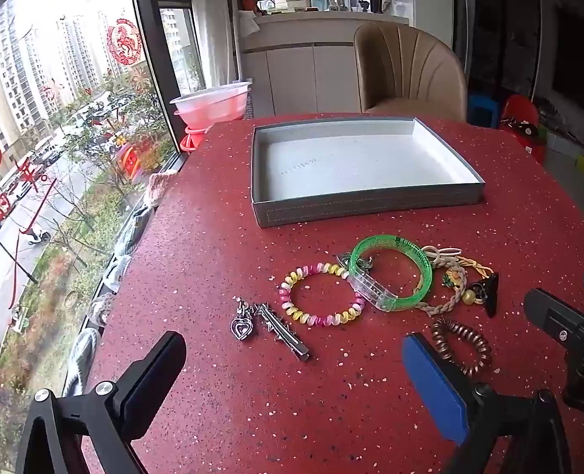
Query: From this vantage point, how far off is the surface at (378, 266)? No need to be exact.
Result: Its depth is about 0.24 metres.
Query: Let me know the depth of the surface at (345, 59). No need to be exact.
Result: The surface at (345, 59) sits about 1.33 metres away.
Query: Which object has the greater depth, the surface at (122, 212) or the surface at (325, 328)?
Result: The surface at (122, 212) is further.
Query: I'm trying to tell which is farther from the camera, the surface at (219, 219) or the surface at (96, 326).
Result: The surface at (96, 326) lies farther out.
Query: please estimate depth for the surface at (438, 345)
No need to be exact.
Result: I'd estimate 0.16 metres.
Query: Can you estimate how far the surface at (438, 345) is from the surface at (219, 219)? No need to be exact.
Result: Roughly 0.27 metres.
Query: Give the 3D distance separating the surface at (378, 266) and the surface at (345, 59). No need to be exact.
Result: Straight line: 1.61 metres.
